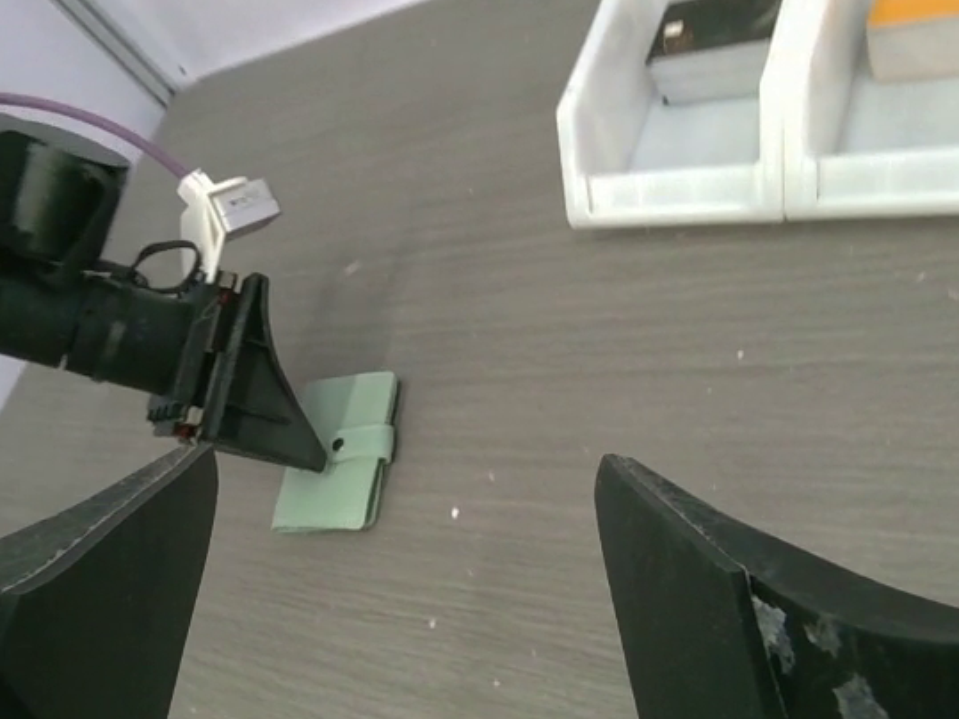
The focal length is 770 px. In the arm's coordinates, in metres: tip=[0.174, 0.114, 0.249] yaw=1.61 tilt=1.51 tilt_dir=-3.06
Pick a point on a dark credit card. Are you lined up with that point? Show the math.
Dark credit card: at (721, 20)
Where the gripper would land, going straight down: (720, 713)
Error right in the picture ≈ 0.095 m
Error up in the picture ≈ 0.367 m
Picture right, in the arm's axes = (cos(yaw), sin(yaw)) = (cos(1.61), sin(1.61)) = (-0.039, 0.999)
Picture up, in the arm's axes = (-sin(yaw), cos(yaw)) = (-0.999, -0.039)
Move = error right · picture right + error up · picture up = 0.095 · (-0.039, 0.999) + 0.367 · (-0.999, -0.039) = (-0.370, 0.081) m
New position = tip + move = (0.174, 0.114) + (-0.370, 0.081) = (-0.196, 0.195) m
Distance to move = √((-0.370)² + 0.081²) = 0.379 m
Lined up (within 0.02 m)? 0.379 ≥ 0.02, so no
